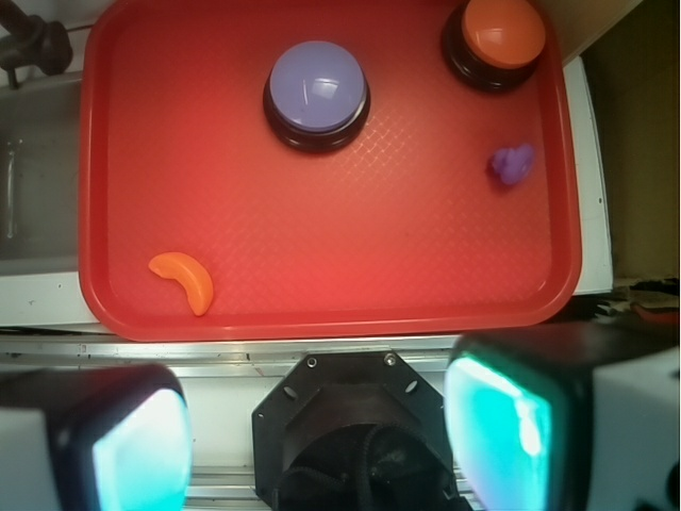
range to point (21,309) ... 0.309 m
sensor-to-purple button near (315,85) distance ... 0.274 m
the orange button near (501,30) observed depth ... 0.277 m
Euclidean the purple toy near (512,164)–the purple button near (315,85) ... 0.178 m
